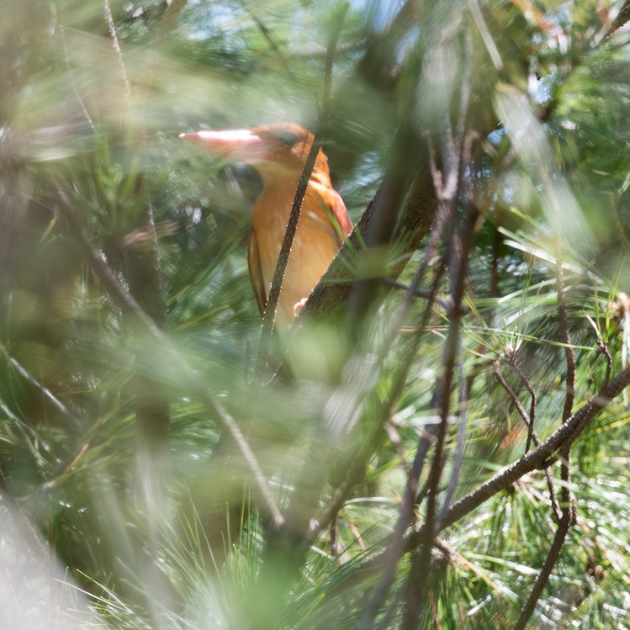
[INFO] closest to lens, point (620, 92) or the bird: point (620, 92)
[INFO] point (50, 293) range from camera: 67.9 cm
[INFO] point (19, 53) camera distance: 51.7 cm
[INFO] range to point (502, 277): 73.3 cm
